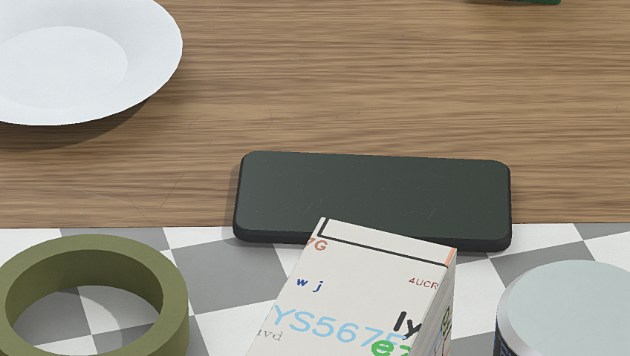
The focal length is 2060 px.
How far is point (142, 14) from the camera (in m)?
1.20
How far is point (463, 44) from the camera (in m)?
1.20
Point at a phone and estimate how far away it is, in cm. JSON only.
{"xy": [374, 198], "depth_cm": 107.6}
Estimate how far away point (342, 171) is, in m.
1.09
